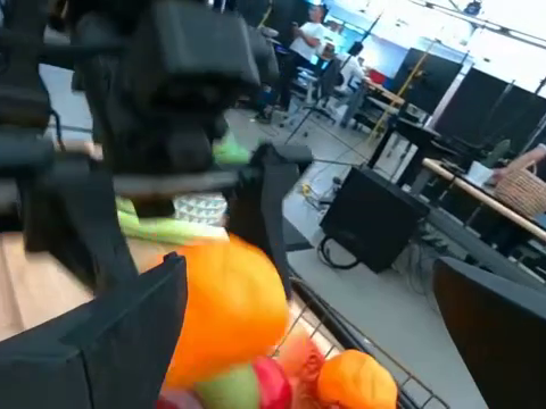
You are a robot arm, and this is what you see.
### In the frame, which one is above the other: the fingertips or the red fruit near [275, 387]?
The fingertips appear above the red fruit near [275, 387] in the frame.

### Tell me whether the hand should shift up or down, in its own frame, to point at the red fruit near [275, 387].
The gripper should go down.

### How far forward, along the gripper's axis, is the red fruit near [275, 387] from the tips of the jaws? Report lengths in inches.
Close to 6.7 in.

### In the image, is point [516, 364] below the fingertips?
Yes.

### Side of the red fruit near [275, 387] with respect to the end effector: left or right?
Should be left.

